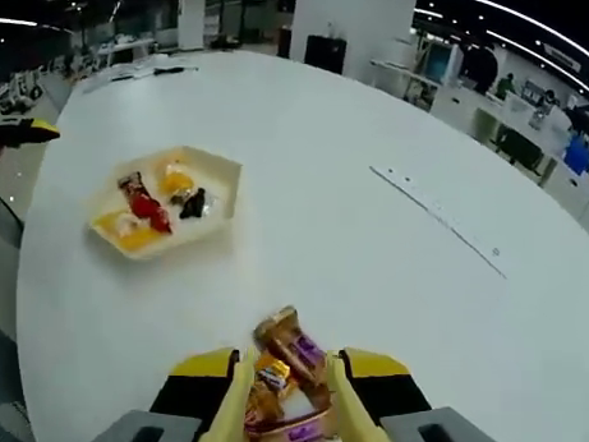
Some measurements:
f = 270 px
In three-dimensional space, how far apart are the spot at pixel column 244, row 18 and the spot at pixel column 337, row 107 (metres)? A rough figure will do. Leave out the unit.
5.72

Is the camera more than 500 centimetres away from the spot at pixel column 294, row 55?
No

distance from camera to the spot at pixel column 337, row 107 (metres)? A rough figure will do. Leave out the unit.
0.72

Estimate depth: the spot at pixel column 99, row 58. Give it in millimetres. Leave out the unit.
3522

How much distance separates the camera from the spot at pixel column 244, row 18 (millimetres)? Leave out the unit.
4563

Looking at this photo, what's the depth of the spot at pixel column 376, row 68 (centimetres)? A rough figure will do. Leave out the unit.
252

